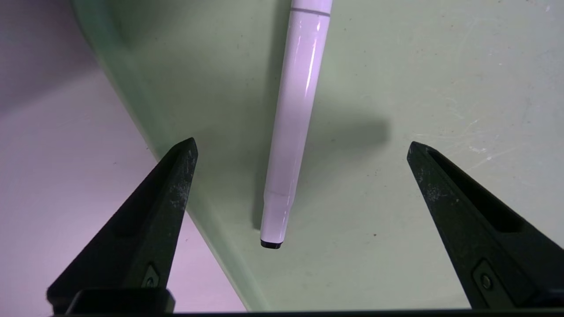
[request] Is the white marker pen at (294, 123) nearer to the point the photo was taken from than point (86, 136)?
[reply] yes
[request] How far is point (427, 67) to the white marker pen at (294, 123)? A rough figure will do. Reply in plain English.
[reply] My estimate is 7 centimeters.
[request] Tell me how far it is between point (126, 81) and point (210, 42). A rough figure will do. Reply in plain English.
[reply] Just about 5 centimeters.
[request] Determine whether point (427, 67) is positioned at a distance of less than 20 centimeters from the camera.
[reply] yes
[request] Estimate how far from the lens point (130, 30) is. A rough figure will do. Reply in plain English.
[reply] Approximately 13 centimeters.
[request] How far away from the viewer does point (510, 131) sit? A rough figure will do. Reply in plain English.
[reply] 14 centimeters, roughly.
